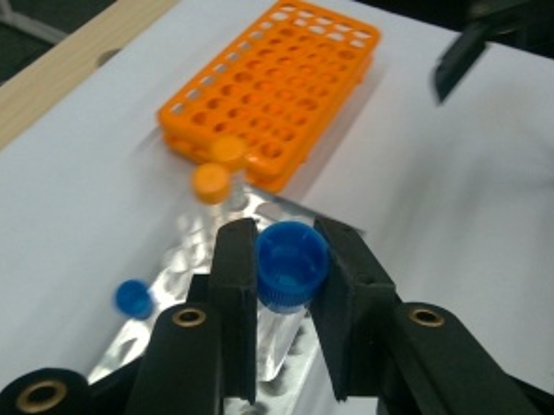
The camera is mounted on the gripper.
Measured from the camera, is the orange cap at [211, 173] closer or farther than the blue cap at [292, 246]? Farther
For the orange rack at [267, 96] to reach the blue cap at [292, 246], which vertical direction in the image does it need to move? Down
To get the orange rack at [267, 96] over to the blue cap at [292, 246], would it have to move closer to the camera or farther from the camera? Closer
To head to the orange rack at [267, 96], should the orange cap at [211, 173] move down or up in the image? Up
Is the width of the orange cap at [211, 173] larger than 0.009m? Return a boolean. True
